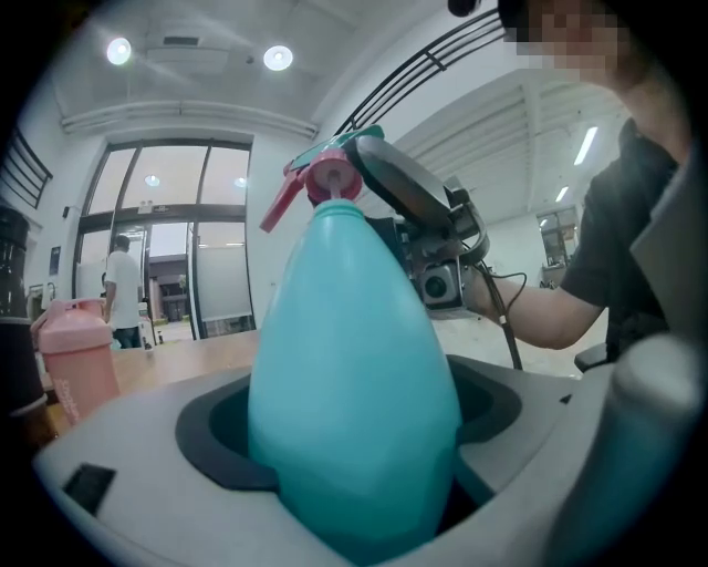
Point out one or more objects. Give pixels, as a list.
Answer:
- dark short-sleeved shirt [630,212]

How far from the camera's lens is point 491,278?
0.16 m

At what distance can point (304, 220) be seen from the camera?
196.5 cm

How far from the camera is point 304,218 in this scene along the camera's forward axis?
1.95 metres
